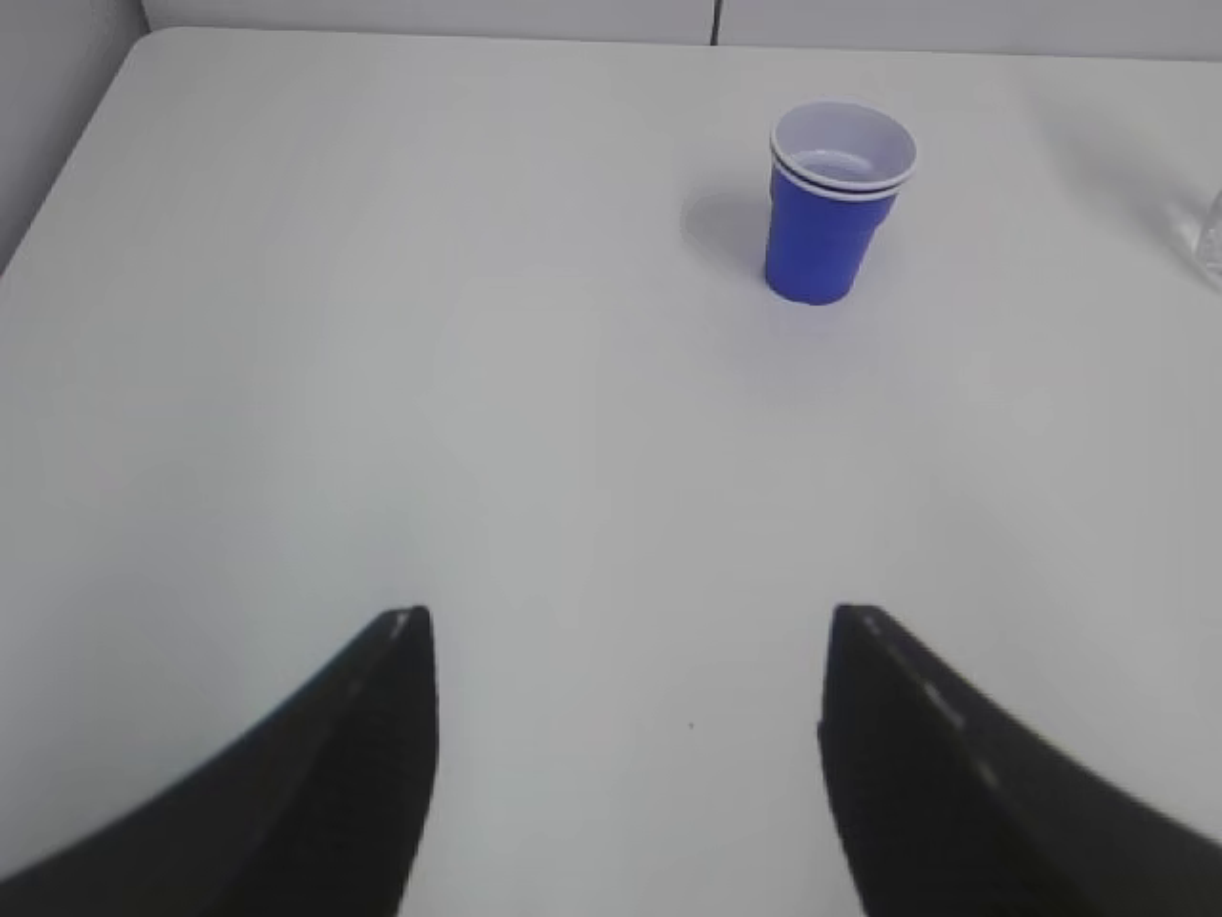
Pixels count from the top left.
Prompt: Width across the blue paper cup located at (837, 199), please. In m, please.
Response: Approximately 0.058 m.

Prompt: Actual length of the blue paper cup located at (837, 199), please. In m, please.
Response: Approximately 0.101 m.

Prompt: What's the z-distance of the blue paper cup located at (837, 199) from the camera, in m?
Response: Approximately 0.448 m.

